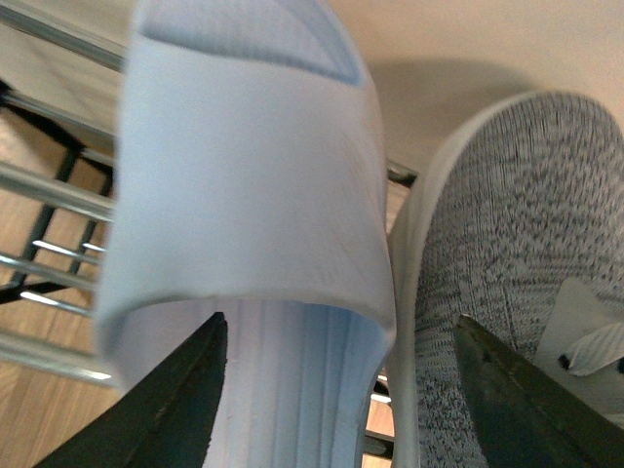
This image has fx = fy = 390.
how far the grey sneaker near x=514, y=212 from gripper fingers
I need it in centimeters. Roughly is fine. Spell it out. -> Seven centimetres.
